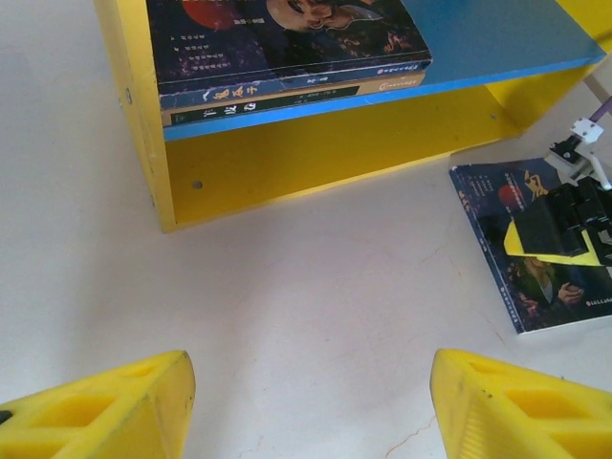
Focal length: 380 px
Scanning the photo from its left edge to its right, does the centre come before or after the blue board at pixel (483, 42)?
A) before
B) after
A)
Of the right or left border of the picture, which does the blue board at pixel (483, 42) sit nearer to?
A) right
B) left
A)
